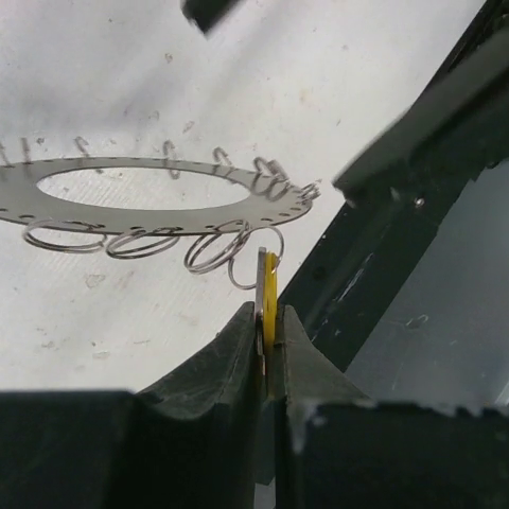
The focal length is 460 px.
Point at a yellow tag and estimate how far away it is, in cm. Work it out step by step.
Pixel: (267, 317)
Edges: (269, 252), (269, 351)
Size in pixels = 351 - 252 = 99 px
Real size: about 2.6 cm
Distance from the camera = focal length * real size / size in pixels = 460 * 2.6 / 99 = 12.1 cm
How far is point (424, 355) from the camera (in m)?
0.571
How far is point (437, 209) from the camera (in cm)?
49.0
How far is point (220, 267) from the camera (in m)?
0.364
